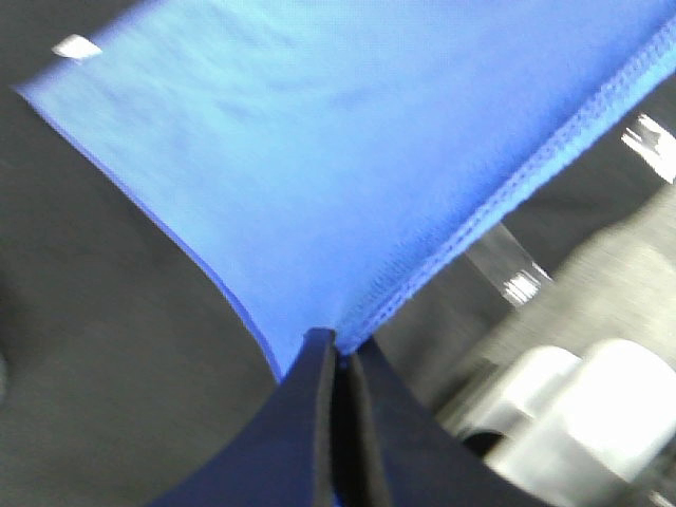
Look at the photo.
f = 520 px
From the viewpoint of this photo, the point at column 611, row 281 is 48.2 cm away.
The distance between the lens and the point at column 76, row 200 is 45.6 cm.
The distance from the camera to the point at column 602, row 185 is 51.1 cm.
In this image, the depth of the point at column 583, row 160 is roughly 51.7 cm.
The camera is separated from the point at column 224, row 184 by 45.8 cm.
Measured from the camera, the point at column 290, row 126 is 45.8 cm away.
